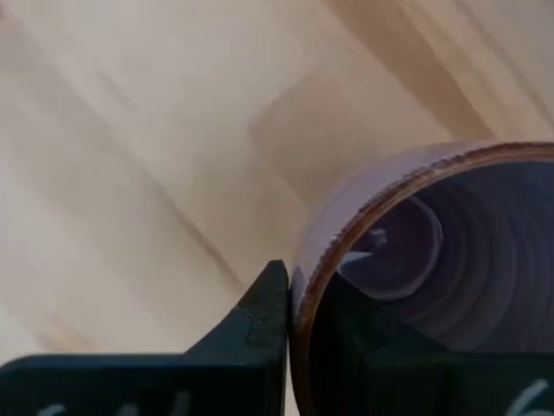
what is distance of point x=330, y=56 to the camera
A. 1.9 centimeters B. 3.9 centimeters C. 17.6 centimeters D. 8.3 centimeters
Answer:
C
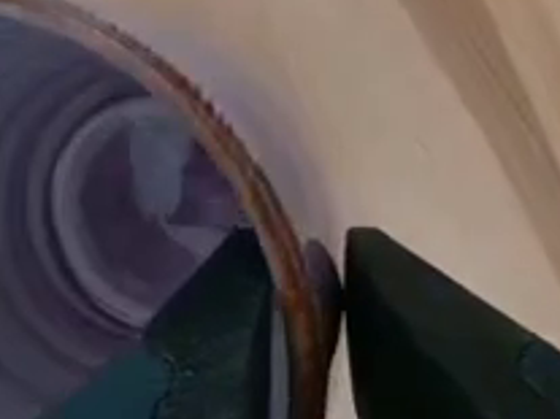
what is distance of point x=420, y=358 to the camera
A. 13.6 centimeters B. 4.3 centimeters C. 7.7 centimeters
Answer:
C
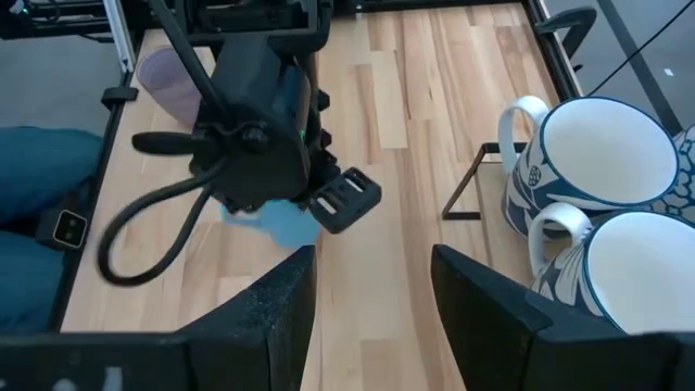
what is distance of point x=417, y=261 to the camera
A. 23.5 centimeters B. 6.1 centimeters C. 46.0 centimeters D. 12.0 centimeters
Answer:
C
